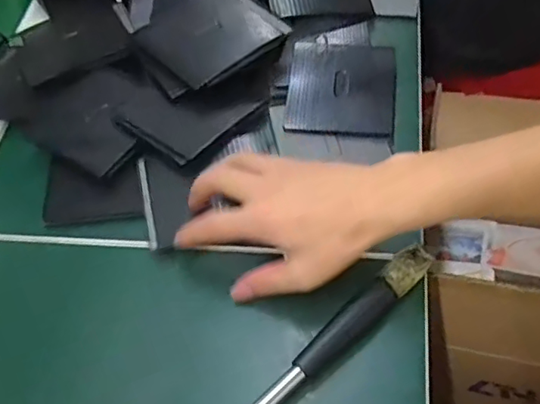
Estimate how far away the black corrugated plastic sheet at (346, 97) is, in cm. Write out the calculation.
Opposite edges: (287, 91), (395, 91)
Actual size ≈ 10.2 cm
Size in pixels = 395 - 287 = 108 px
Focal length ≈ 570 px
Depth = focal length · actual size / size in pixels = 570 · 10.2 / 108 = 53.8 cm
